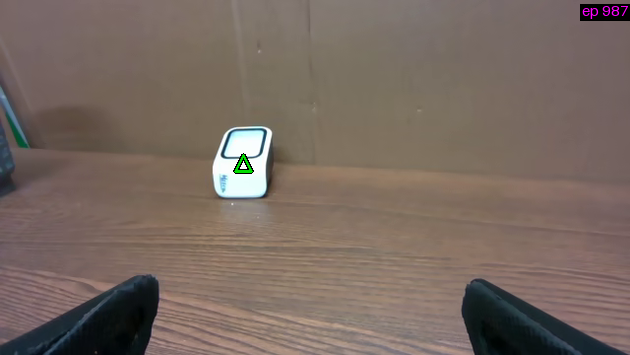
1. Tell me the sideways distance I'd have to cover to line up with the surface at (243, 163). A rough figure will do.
Left 115 millimetres
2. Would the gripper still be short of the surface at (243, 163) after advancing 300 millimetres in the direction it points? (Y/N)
Y
